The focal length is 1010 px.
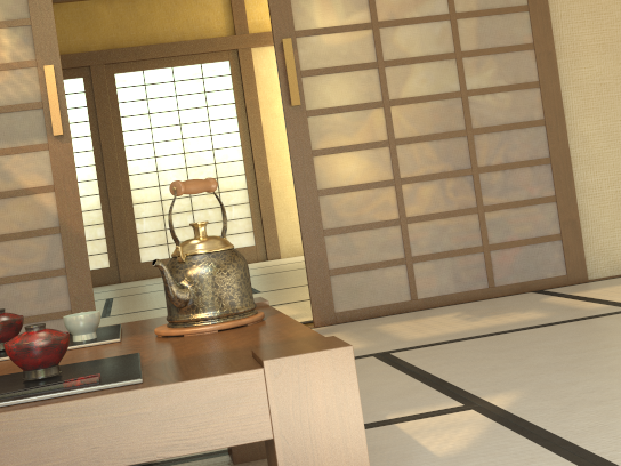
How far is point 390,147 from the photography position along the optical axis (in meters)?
4.59

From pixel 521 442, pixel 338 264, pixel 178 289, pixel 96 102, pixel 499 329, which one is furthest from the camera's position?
pixel 96 102

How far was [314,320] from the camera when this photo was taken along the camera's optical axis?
4534 millimetres

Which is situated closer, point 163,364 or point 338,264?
point 163,364

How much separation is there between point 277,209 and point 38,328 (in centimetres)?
903

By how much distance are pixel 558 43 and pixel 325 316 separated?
174cm

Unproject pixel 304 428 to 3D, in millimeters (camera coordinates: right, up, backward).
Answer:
(-9, -273, -1427)

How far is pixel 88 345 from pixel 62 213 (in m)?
2.46

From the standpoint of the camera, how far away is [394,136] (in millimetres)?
4596

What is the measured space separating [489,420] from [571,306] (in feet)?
5.82

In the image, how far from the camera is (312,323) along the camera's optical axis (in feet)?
15.5

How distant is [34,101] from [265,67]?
6378 millimetres

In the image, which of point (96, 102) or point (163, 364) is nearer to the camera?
point (163, 364)

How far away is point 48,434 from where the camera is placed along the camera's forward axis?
1.37 m

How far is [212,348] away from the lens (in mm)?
1689

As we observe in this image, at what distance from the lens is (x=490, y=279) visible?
15.4 feet

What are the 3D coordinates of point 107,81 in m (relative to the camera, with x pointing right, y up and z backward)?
(-2.06, 1.54, -10.25)

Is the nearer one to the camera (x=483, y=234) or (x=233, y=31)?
(x=483, y=234)

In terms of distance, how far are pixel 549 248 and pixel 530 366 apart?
1902mm

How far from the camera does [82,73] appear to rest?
1021 cm

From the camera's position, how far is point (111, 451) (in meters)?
1.38

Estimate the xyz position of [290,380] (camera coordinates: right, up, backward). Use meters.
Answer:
(-0.03, -0.21, -1.42)

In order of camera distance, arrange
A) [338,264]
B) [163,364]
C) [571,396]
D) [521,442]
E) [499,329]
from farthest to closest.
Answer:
[338,264] → [499,329] → [571,396] → [521,442] → [163,364]
